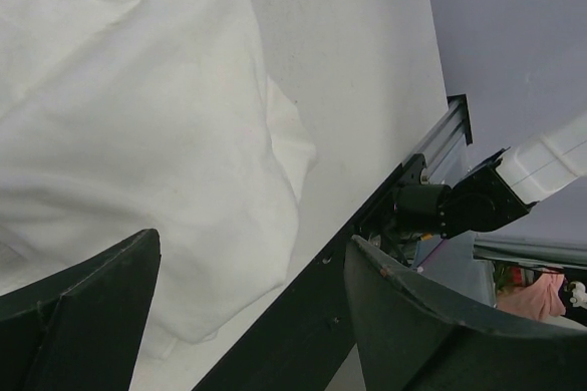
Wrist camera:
Operator: Could you work out how far sideways the hand has to go to line up with the white cloth seen at 115,108 (centimeters)? Leave out the unit. Count right as positive.
Robot: -7.5
Operator: How far forward along the approach axis does the white cloth seen at 115,108 sit relative to the gripper's fingertips (centimeters)? Leave out the unit.
Robot: 8.6
